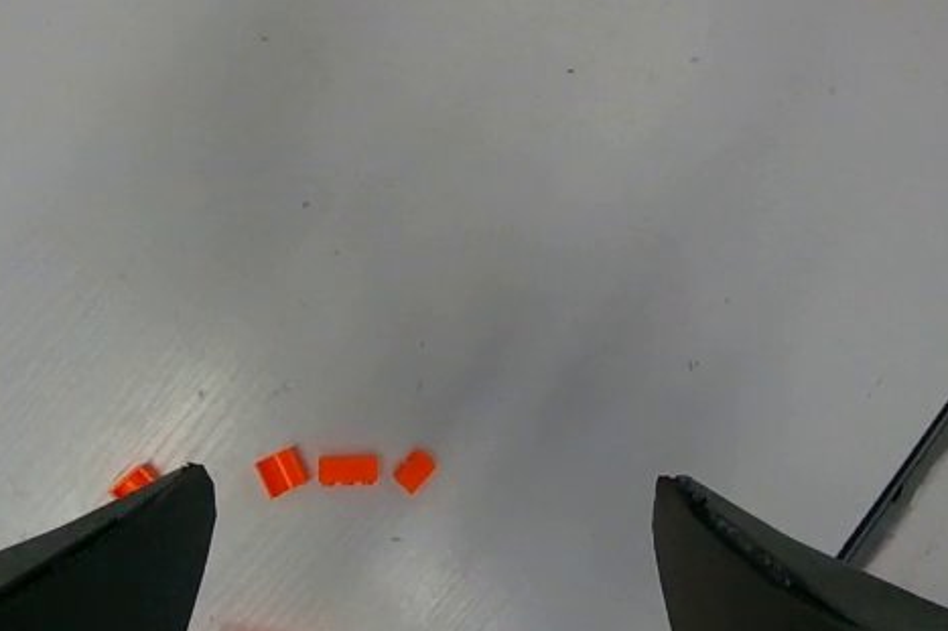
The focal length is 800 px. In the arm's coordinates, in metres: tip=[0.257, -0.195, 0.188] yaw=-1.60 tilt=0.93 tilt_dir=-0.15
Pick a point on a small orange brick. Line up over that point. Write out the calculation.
Small orange brick: at (417, 467)
Going straight down, the gripper lands at: (384, 452)
Error right in the picture ≈ 0.013 m
Error up in the picture ≈ -0.006 m
Picture right, in the arm's axes = (cos(yaw), sin(yaw)) = (cos(-1.60), sin(-1.60)) = (-0.029, -1.000)
Picture up, in the arm's axes = (-sin(yaw), cos(yaw)) = (1.000, -0.029)
Move = error right × picture right + error up × picture up = 0.013 × (-0.029, -1.000) + (-0.006) × (1.000, -0.029) = (-0.006, -0.013) m
New position = tip + move = (0.257, -0.195) + (-0.006, -0.013) = (0.251, -0.208) m
Distance to move = √((-0.006)² + (-0.013)²) = 0.014 m
Lined up already (within 0.02 m)? 0.014 < 0.02, so yes
